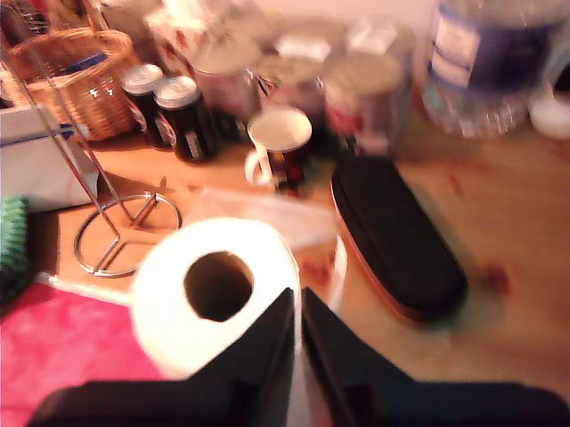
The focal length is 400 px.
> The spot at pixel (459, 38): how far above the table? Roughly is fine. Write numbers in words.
Fifteen centimetres.
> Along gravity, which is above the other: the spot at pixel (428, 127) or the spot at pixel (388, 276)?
The spot at pixel (388, 276).
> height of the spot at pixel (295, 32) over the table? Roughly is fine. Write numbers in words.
Twelve centimetres.
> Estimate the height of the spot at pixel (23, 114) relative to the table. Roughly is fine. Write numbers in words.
Fourteen centimetres.
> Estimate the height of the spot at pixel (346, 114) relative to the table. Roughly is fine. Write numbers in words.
Eight centimetres.
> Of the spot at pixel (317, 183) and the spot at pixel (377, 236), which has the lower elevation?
The spot at pixel (317, 183).
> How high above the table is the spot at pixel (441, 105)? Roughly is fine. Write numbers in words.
Four centimetres.
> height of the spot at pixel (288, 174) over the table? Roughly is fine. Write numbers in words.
Three centimetres.
